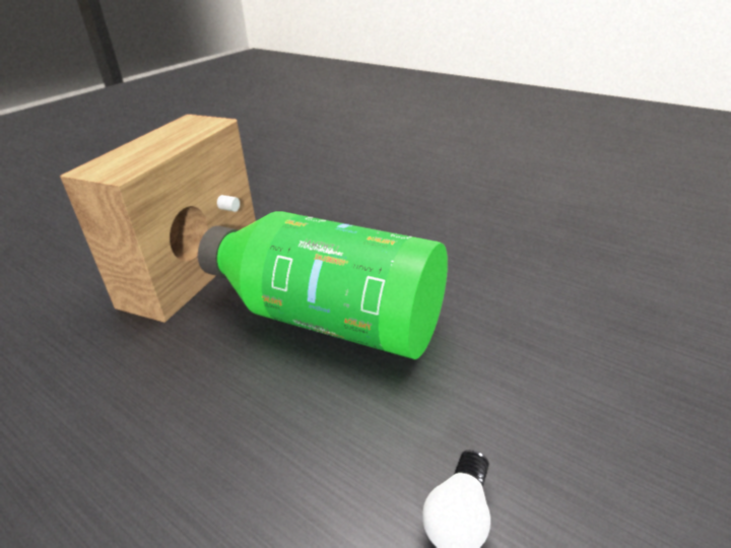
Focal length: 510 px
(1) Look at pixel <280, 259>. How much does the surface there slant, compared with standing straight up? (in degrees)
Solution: 46 deg
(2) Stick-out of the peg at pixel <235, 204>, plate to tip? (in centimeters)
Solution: 1 cm
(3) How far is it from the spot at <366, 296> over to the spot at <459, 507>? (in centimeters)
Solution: 10 cm
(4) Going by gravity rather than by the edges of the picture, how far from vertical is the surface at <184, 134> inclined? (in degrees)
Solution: 90 deg
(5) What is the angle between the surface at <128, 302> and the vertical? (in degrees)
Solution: 0 deg
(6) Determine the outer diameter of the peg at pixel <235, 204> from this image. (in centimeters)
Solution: 1 cm
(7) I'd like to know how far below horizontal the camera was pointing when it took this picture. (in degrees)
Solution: 35 deg
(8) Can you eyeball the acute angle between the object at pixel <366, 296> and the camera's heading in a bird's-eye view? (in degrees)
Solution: 64 deg
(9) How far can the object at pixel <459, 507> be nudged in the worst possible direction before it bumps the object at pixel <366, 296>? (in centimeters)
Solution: 6 cm
